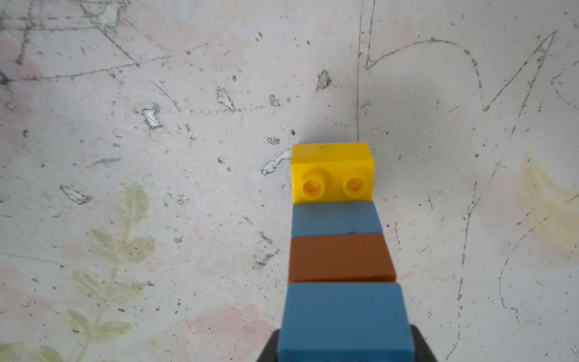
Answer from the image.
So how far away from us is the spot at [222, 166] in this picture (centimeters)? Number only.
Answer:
18.5
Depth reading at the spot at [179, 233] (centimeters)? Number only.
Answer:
20.5
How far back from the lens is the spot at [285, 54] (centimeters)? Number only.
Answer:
15.8
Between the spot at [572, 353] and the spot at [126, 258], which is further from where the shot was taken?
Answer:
spot at [572, 353]
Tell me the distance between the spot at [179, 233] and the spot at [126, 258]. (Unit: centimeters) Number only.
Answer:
3.7
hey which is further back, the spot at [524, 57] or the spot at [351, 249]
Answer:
spot at [524, 57]
